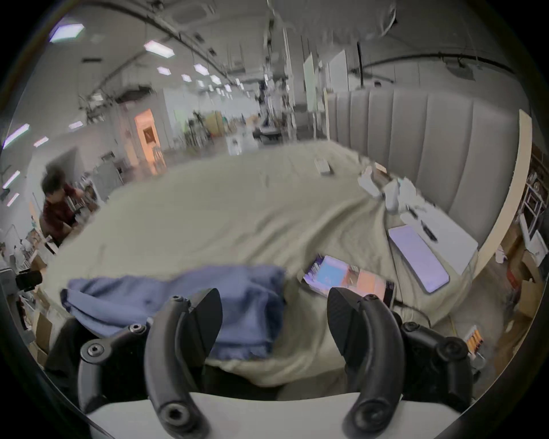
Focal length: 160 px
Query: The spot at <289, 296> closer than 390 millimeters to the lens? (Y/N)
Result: Y
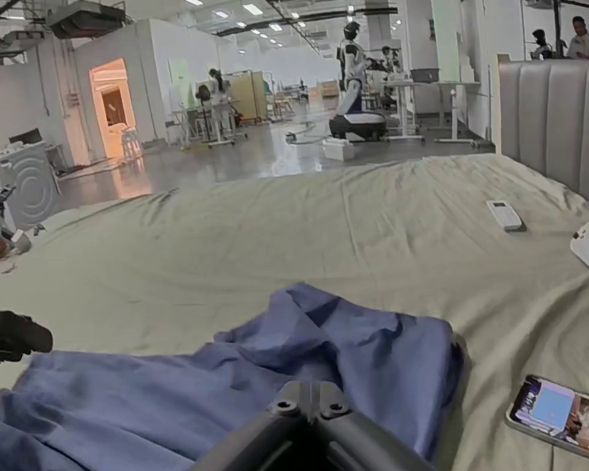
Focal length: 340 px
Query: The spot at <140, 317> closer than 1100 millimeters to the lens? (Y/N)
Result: Y
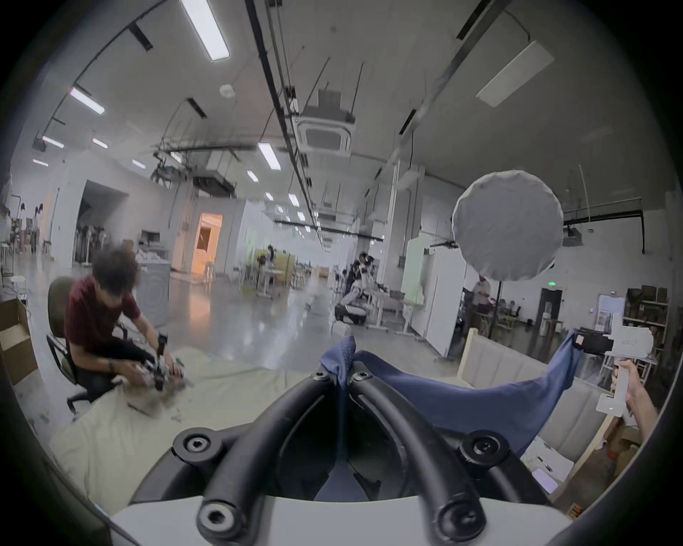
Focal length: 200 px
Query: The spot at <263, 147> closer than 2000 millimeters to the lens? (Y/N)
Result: N
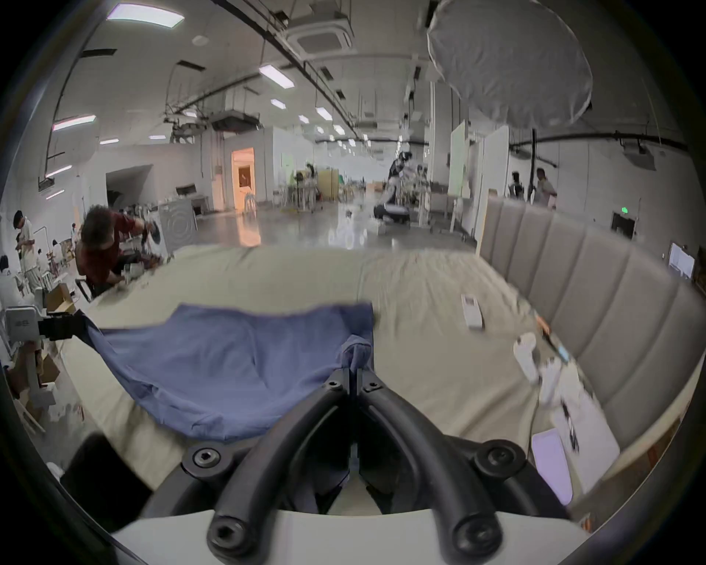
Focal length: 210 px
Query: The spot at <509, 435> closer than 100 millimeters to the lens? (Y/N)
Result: N
